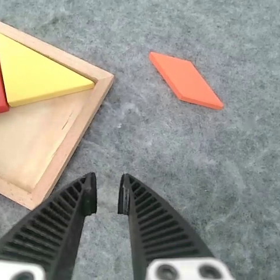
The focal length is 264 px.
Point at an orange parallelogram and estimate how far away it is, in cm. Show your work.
Location: (186, 82)
Opposite edges: (172, 91), (198, 71)
Apparent size = √((198 − 172)² + (91 − 71)²) = 33 px
Physical size ≈ 2.9 cm
Distance from the camera = focal length × physical size ÷ apparent size = 264 × 2.9 ÷ 33 = 23.2 cm
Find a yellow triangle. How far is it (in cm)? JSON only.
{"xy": [33, 73], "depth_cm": 21.5}
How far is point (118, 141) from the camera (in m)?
0.209
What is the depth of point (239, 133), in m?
0.215
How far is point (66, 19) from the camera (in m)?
0.244
